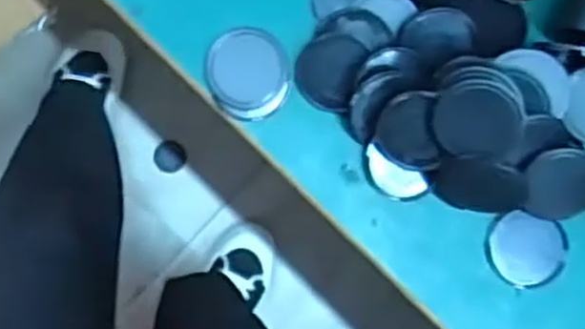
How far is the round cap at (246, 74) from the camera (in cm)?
48.3
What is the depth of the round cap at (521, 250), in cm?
48.2
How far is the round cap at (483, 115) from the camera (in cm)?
45.5
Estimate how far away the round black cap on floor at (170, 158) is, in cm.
121.0
